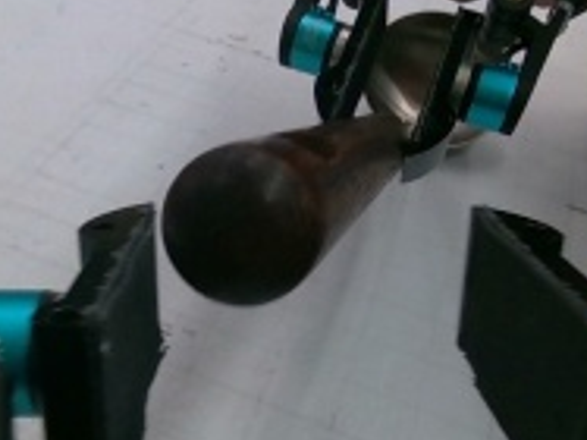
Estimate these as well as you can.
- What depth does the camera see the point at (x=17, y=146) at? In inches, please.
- ~11.0 in.
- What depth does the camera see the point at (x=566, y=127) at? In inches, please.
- ~14.5 in.
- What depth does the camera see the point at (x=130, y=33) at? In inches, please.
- ~14.2 in.
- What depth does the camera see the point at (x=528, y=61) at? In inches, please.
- ~6.7 in.
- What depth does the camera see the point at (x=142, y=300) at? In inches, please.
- ~3.5 in.
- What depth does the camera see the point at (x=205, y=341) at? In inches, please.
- ~8.9 in.
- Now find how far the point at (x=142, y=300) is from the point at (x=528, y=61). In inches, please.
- ~4.8 in.
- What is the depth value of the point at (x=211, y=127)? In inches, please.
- ~12.3 in.
